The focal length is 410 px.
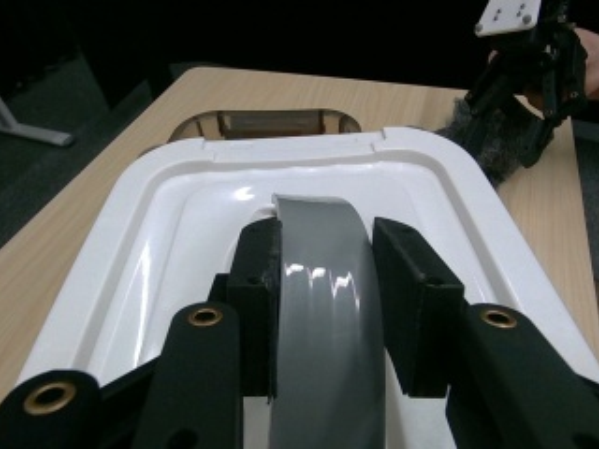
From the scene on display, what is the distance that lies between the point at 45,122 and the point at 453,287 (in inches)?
91.48

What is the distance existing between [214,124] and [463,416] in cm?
35.0

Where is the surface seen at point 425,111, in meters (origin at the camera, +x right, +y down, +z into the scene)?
(0.176, -0.158, 0.571)

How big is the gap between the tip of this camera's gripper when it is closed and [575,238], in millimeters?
396

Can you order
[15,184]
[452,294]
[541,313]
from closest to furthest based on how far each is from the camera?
[452,294], [541,313], [15,184]

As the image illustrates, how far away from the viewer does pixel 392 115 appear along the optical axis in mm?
573

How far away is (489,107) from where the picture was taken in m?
0.419

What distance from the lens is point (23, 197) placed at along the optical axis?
157.3 centimetres

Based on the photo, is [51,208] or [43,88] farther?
[43,88]

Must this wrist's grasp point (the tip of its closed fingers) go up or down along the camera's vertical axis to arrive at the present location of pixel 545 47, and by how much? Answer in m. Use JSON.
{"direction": "up", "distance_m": 0.160}

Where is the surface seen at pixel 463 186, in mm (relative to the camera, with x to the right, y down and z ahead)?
(70, -16, 175)

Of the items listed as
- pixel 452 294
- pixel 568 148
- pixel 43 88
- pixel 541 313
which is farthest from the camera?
pixel 43 88

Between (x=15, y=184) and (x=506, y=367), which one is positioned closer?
(x=506, y=367)

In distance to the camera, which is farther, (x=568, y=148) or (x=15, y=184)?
(x=15, y=184)

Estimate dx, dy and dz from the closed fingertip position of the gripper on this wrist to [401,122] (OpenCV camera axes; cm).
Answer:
(13.2, -14.1, 44.6)

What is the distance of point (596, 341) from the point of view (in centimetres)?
33.4

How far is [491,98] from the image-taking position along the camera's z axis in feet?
1.356

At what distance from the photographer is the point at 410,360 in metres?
0.078

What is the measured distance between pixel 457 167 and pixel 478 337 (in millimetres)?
134

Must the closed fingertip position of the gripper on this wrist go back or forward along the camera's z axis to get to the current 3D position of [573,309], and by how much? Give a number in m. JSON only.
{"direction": "forward", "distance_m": 0.242}

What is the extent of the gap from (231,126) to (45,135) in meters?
1.825

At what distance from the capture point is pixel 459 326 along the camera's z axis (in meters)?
0.071

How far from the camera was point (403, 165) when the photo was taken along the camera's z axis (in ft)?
0.639

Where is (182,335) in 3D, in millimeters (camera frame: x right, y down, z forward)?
(-19, 18, 64)

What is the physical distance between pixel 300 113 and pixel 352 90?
0.293m

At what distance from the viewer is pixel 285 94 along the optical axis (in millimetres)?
633

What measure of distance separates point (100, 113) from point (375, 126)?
1814 mm
